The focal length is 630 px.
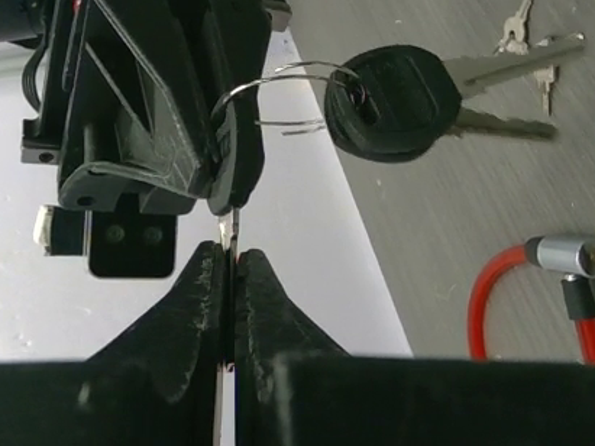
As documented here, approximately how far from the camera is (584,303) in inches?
15.99

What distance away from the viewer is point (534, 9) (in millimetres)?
404

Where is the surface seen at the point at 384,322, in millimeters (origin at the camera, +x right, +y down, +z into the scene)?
(107, 124, 813)

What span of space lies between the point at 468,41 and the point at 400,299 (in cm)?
36.1

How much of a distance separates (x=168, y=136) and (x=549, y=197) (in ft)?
1.124

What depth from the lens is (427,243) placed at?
65.3cm

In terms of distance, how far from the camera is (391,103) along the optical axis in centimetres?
13.5

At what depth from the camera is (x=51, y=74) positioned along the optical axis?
217 mm

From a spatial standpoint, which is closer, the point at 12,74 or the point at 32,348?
the point at 32,348

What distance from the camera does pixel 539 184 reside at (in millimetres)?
445

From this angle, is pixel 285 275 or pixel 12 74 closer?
pixel 285 275

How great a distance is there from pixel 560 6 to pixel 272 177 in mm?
557

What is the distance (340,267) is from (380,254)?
0.203 ft

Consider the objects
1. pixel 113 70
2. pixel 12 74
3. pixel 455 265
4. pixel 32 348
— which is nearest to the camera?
pixel 113 70

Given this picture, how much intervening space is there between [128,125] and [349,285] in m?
0.652

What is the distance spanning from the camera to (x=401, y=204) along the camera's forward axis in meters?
0.699

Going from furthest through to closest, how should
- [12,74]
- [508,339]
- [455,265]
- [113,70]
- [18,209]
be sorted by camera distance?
[12,74] > [18,209] > [455,265] > [508,339] > [113,70]

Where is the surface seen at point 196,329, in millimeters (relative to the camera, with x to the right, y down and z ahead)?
(-15, 16, 92)

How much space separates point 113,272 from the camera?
284mm

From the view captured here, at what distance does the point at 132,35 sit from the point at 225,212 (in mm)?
62

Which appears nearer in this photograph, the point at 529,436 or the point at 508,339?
the point at 529,436

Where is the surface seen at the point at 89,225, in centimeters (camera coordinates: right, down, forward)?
(-9.5, 0.1, 27.7)

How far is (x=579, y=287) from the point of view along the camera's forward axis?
407 mm
